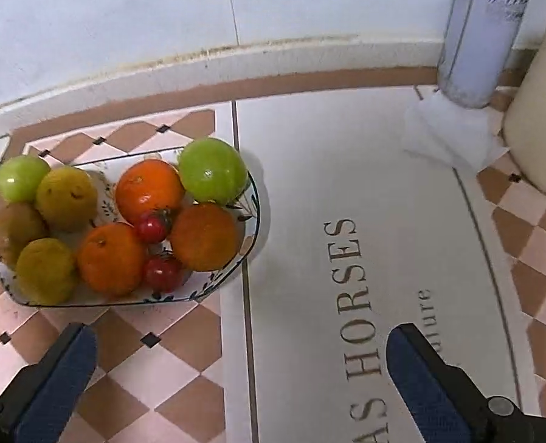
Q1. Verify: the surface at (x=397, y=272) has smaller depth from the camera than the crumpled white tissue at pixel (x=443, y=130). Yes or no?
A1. Yes

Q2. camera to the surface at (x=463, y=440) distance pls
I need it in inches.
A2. That's 2.7 in.

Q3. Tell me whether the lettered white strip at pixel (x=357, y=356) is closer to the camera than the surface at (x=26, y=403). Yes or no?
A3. No

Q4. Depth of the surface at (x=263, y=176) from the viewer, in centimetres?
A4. It's 37.6 cm away.

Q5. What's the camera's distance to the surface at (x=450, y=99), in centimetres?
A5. Its depth is about 41.2 cm.

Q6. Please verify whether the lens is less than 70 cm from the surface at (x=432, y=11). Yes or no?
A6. Yes

